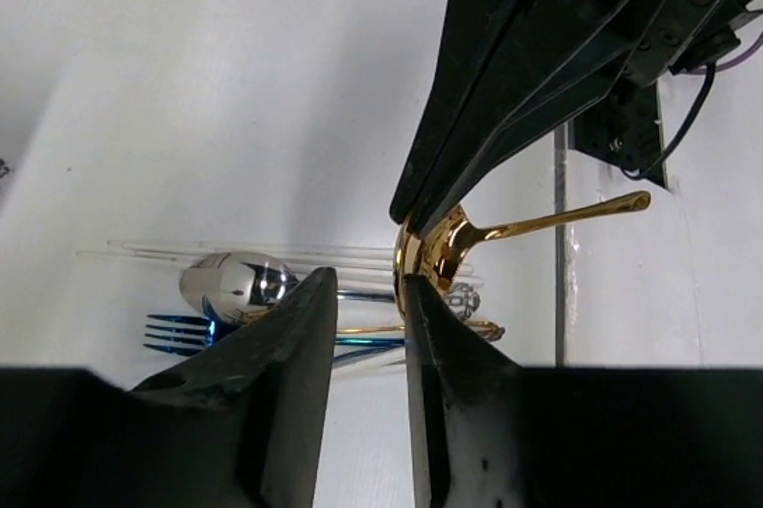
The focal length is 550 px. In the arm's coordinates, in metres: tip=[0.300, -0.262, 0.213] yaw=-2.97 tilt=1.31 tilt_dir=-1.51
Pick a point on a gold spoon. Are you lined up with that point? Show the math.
Gold spoon: at (435, 257)
Going straight down, the gripper lands at: (248, 376)
Gap right in the image ≈ 0.023 m
Gap up in the image ≈ 0.012 m
Image right, in the arm's axes = (cos(yaw), sin(yaw)) = (cos(-2.97), sin(-2.97)) = (-0.985, -0.171)
Image up, in the arm's axes = (-sin(yaw), cos(yaw)) = (0.171, -0.985)
Move = gap right · image right + gap up · image up = 0.023 · (-0.985, -0.171) + 0.012 · (0.171, -0.985) = (-0.021, -0.016) m
Target = tip + move = (0.300, -0.262) + (-0.021, -0.016) = (0.279, -0.278) m
Distance to move = √((-0.021)² + (-0.016)²) = 0.026 m
Lined up (within 0.02 m)? 0.026 ≥ 0.02, so no
